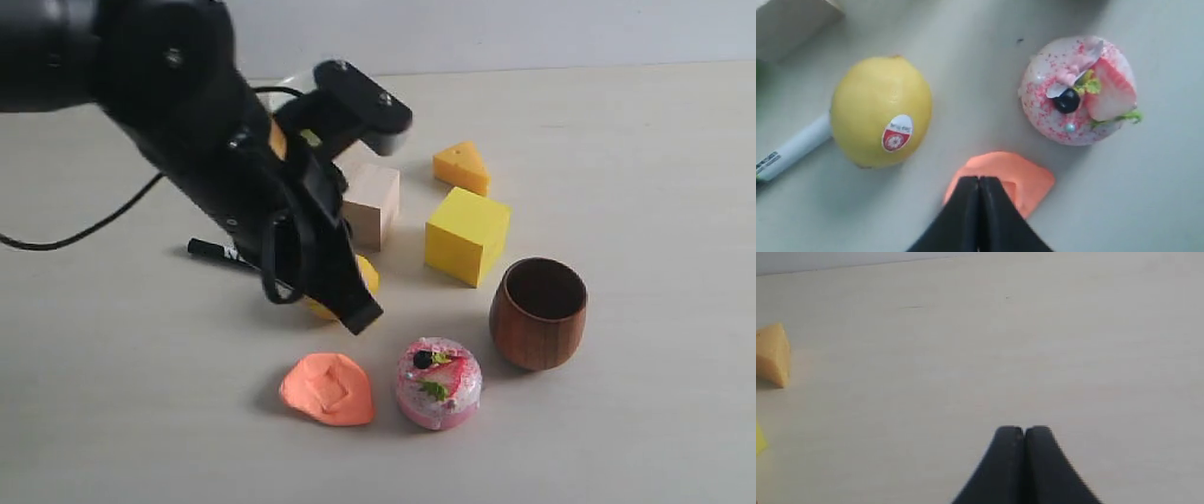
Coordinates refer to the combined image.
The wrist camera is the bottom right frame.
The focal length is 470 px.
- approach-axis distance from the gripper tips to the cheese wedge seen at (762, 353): 28.4 centimeters
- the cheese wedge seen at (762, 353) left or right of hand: left
